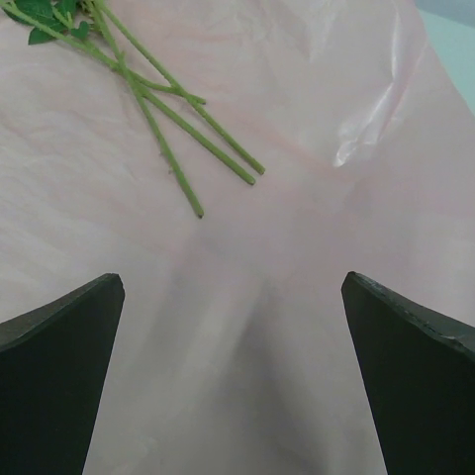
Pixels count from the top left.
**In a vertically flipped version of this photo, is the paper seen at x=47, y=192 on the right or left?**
left

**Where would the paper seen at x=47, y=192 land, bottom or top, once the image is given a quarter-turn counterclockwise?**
bottom

